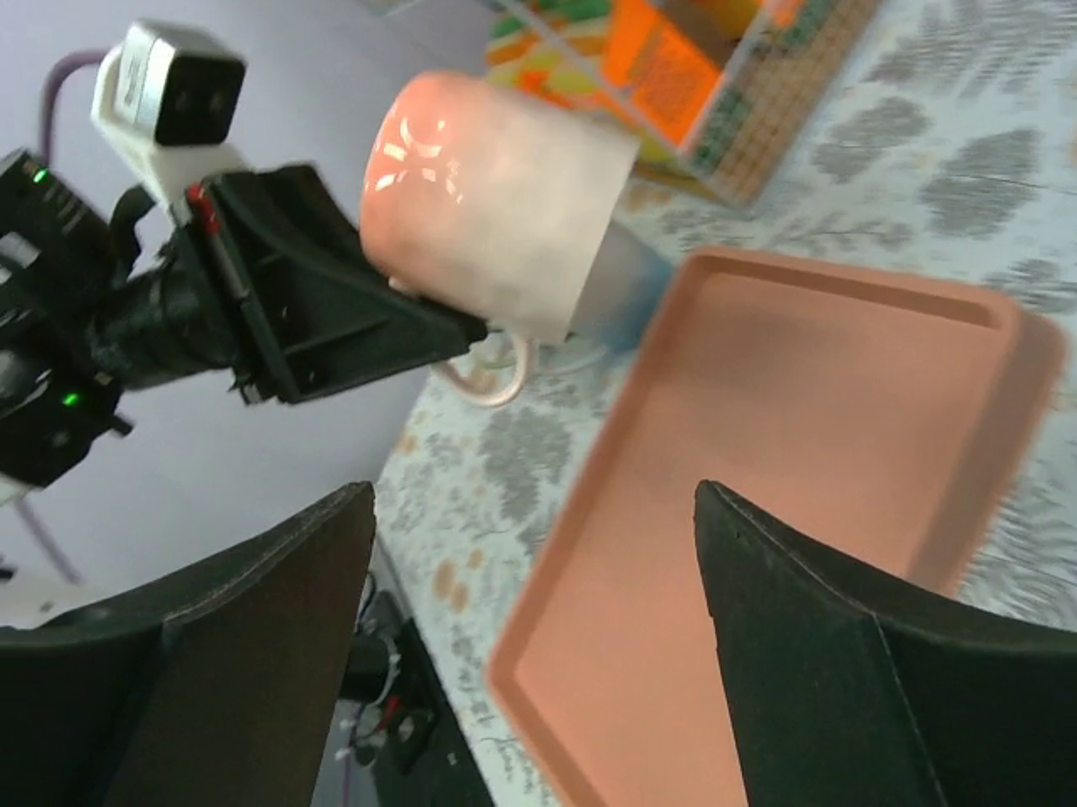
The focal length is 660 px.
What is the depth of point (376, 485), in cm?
85.7
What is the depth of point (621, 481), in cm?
45.9
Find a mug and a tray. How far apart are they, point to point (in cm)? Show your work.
Mug: at (497, 202), depth ≈ 22.8 cm
Tray: at (825, 506), depth ≈ 33.5 cm
Gap in the image plane ≈ 20.1 cm
Depth gap = 33.5 - 22.8 = 10.7 cm
Distance = √(gap in the image plane² + depth gap²) = √(20.1² + 10.7²) = 22.8 cm
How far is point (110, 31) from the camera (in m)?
0.627
